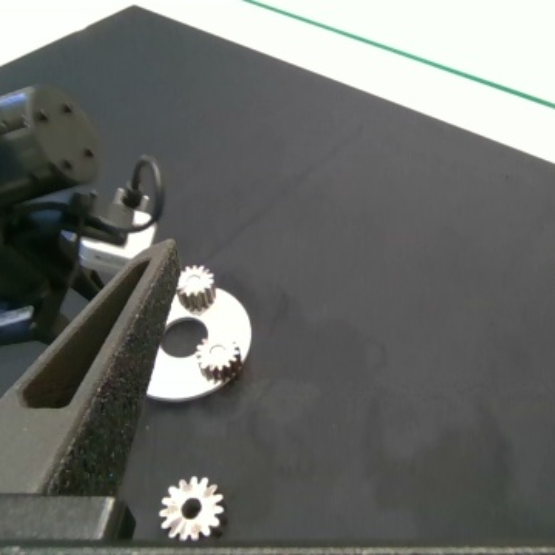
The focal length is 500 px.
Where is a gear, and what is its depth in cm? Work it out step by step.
Location: (190, 514)
Opposite edges: (161, 516), (221, 502)
Size in the image = √((221 − 161)² + (516 − 502)²) = 62 px
Actual size ≈ 5.0 cm
Depth = focal length × actual size / size in the image = 500 × 5.0 / 62 = 40.3 cm
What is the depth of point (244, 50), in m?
0.908
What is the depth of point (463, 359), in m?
0.519
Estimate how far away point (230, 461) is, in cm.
45.0
